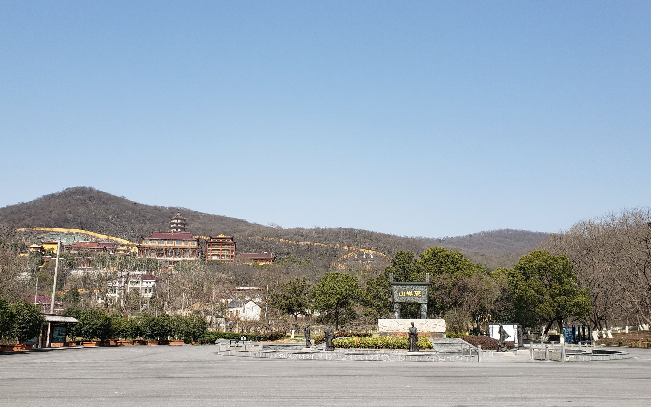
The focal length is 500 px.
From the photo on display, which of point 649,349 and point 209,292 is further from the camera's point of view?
point 209,292

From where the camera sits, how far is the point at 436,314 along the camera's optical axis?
46581mm

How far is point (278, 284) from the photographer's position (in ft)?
192

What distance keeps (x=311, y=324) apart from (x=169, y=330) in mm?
20270

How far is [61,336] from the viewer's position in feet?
96.1

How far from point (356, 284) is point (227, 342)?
73.8 feet

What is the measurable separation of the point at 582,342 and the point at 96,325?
31.6 m

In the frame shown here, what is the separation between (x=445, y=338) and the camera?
30816mm

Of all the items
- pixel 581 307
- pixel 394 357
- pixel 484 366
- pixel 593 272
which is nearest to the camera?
pixel 484 366

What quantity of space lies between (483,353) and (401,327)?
9.22 meters

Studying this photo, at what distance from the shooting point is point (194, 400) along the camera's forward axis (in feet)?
30.2

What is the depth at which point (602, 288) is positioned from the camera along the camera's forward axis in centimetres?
4292

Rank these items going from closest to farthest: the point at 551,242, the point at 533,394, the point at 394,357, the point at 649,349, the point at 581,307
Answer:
the point at 533,394 → the point at 394,357 → the point at 649,349 → the point at 581,307 → the point at 551,242

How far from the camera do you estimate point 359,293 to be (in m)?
46.8

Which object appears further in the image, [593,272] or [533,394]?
[593,272]

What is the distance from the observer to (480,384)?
39.3ft

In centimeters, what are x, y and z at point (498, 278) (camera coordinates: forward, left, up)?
(4700, -1615, -707)

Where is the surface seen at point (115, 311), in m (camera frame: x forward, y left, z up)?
(49.05, 20.63, -10.63)

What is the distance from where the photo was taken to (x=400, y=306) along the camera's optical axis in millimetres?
47300

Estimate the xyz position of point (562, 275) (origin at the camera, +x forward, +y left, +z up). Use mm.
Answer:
(38646, -18241, -5545)

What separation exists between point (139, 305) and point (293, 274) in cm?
2378

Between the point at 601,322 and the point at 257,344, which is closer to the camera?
the point at 257,344

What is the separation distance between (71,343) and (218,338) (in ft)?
36.2
